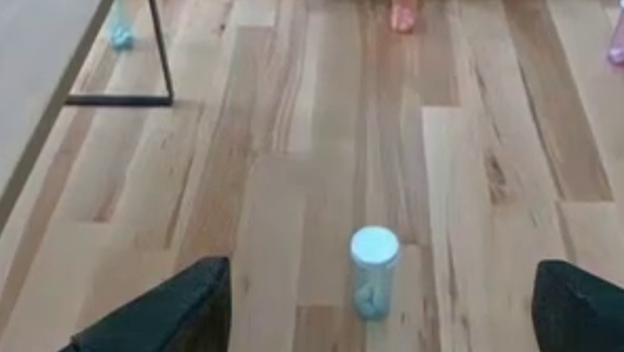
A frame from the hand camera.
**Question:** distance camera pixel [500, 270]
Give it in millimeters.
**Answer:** 433 millimeters

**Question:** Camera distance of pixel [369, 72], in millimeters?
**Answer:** 578 millimeters

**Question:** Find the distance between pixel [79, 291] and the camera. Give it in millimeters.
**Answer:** 436 millimeters

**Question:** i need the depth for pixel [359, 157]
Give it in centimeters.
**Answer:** 51.0 centimeters

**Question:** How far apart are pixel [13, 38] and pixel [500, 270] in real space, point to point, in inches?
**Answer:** 12.5 inches

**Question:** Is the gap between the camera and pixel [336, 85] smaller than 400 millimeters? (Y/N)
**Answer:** N

